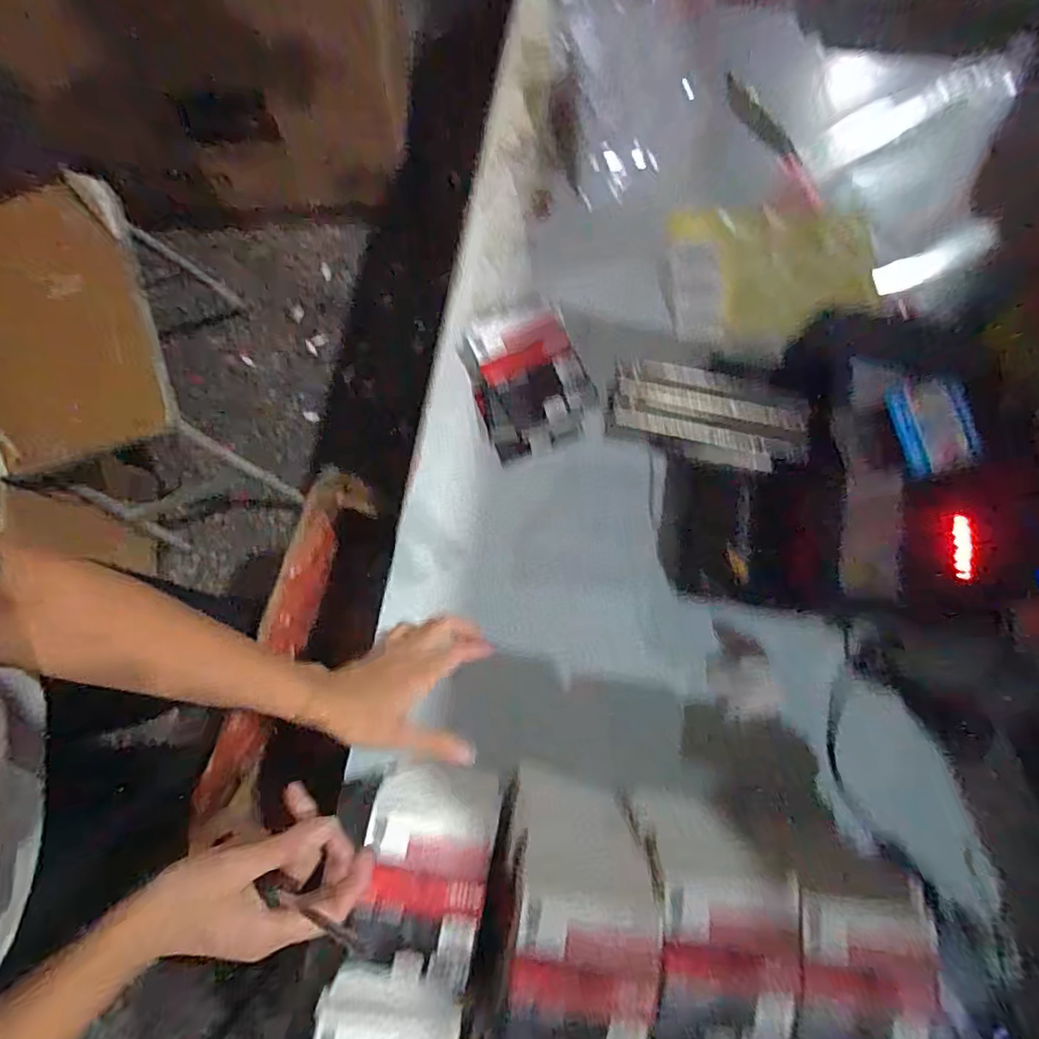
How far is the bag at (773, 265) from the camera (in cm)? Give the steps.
Edge pixels: (669, 268), (874, 268)
Physical size ≈ 24.0 cm
Apparent size = 874 − 669 = 205 px
Focal length ≈ 560 px
Depth = focal length × physical size / apparent size = 560 × 24.0 / 205 = 65.6 cm
